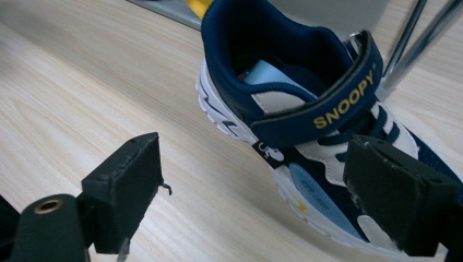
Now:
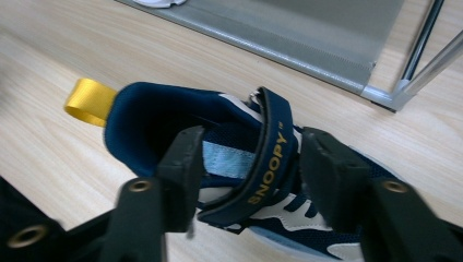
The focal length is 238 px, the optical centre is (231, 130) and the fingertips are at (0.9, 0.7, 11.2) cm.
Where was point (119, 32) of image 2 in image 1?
[106, 21]
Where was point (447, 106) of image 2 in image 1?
[425, 106]
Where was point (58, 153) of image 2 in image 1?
[27, 136]
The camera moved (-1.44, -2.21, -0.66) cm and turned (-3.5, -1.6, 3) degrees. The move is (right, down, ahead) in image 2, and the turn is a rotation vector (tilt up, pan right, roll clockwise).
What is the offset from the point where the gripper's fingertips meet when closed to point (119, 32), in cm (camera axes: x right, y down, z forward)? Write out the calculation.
In image 1: (106, 21)
Lens distortion: small
With the camera's turn undone = (106, 21) rotated by (3.5, 1.6, -3) degrees = (105, 11)
Shift in y = 11 - 32 = -21 px
Pixels from centre = 11 - 130 = -119 px
Depth = (focal length × move down - pixels from centre × move ahead) / shift = (238 × (-2.21) - (-119) × (-0.66)) / (-21) = (-525.98 - 78.54) / (-21) = -604.52 / (-21) = 28.8 cm
Right of the camera = (x - centre x) × depth / focal length = (119 - 231) × 28.8 / 238 = -13.6 cm
Down from the camera = (y - centre y) × depth / focal length = (32 - 130) × 28.8 / 238 = -11.9 cm
From the fingertips = (right, down, depth) - fingertips = (-13.6, -11.9, 28.8) - (0.9, 0.7, 11.2) = (-14.5, -12.6, 17.6) cm
Between the fingers? no
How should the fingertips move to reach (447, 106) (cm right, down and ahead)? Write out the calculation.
In image 1: (425, 106)
Lens distortion: small
With the camera's turn undone = (425, 106) rotated by (3.5, 1.6, -3) degrees = (436, 80)
Shift in y = 80 - 106 = -26 px
Pixels from centre = 80 - 130 = -50 px
Depth = (focal length × move down - pixels from centre × move ahead) / shift = (238 × (-2.21) - (-50) × (-0.66)) / (-26) = (-525.98 - 33) / (-26) = -558.98 / (-26) = 21.5 cm
Right of the camera ≈ 19.7 cm
Down from the camera ≈ -2.2 cm
From the fingertips = (right, down, depth) - fingertips = (19.7, -2.2, 21.5) - (0.9, 0.7, 11.2) = (18.8, -2.9, 10.3) cm
Between the fingers? no
